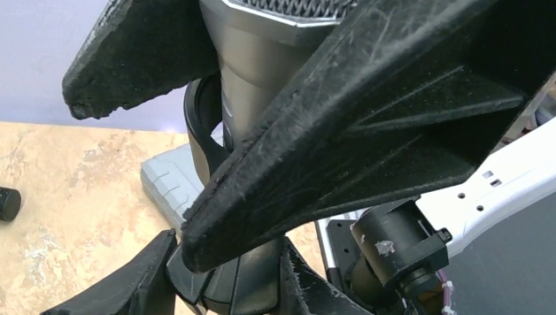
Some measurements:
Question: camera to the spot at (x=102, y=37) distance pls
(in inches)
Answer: Roughly 3.6 inches from the viewpoint.

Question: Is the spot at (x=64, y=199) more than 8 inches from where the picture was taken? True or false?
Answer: True

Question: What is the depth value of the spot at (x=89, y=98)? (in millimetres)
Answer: The spot at (x=89, y=98) sits about 97 millimetres away.

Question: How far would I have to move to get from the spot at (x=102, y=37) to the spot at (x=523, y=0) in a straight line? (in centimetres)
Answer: ~9.1 centimetres

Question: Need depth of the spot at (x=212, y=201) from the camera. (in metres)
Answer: The spot at (x=212, y=201) sits about 0.069 metres away.

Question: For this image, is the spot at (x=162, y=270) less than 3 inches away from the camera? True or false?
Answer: False

